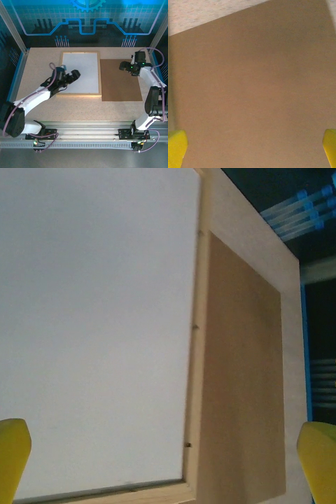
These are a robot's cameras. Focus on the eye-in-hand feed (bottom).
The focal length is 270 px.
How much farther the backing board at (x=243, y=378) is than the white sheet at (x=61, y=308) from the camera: 21.3 cm.
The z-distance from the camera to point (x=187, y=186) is 40.1 cm.
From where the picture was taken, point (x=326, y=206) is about 56.6 cm away.
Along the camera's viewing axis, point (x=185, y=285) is 36.6 cm out.
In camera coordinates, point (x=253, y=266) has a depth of 53.2 cm.
